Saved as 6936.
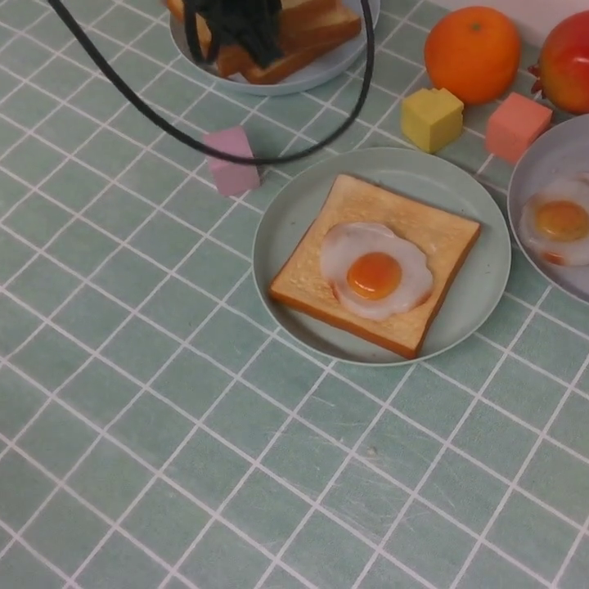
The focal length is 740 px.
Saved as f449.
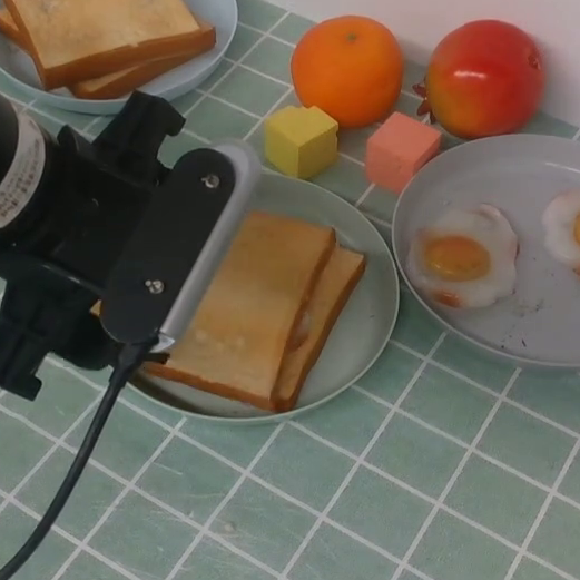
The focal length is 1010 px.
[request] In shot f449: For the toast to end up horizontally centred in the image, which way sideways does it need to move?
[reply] right
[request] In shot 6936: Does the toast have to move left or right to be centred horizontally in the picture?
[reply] left
